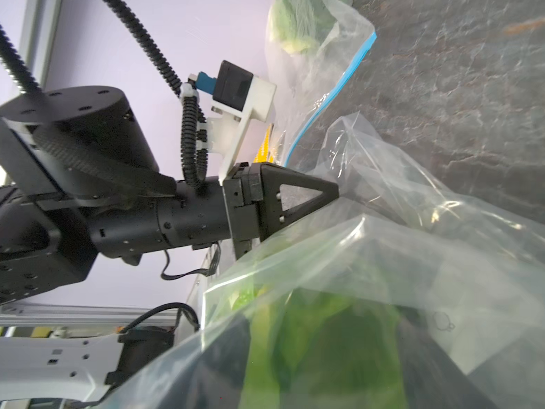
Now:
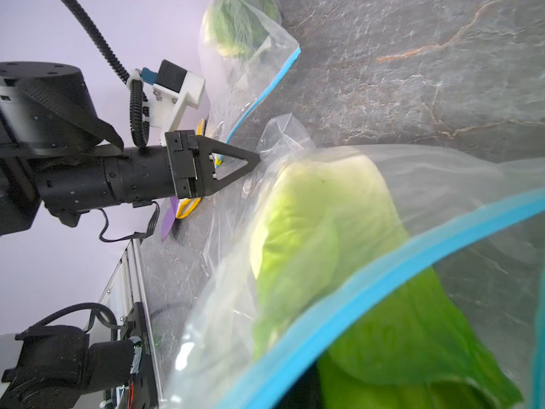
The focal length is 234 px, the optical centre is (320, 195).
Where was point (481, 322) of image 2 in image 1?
out of view
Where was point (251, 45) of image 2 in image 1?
[315, 38]
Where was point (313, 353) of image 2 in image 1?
moved
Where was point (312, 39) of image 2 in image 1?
[393, 16]
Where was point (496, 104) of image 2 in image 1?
out of view
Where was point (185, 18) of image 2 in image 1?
[251, 19]
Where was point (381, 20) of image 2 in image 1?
out of view
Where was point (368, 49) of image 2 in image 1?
[486, 15]
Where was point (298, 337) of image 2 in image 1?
moved
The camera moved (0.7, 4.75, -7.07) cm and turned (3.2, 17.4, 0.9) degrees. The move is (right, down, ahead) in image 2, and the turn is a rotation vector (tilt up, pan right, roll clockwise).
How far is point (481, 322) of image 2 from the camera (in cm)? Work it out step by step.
Same point in image 1: out of view, so can't triangulate
Depth by eye ≈ 14.9 cm
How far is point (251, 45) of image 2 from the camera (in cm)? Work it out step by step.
Same point in image 1: (315, 38)
Lens distortion: small, but non-square pixels can throw off triangulation
Depth by eye ≈ 35.9 cm
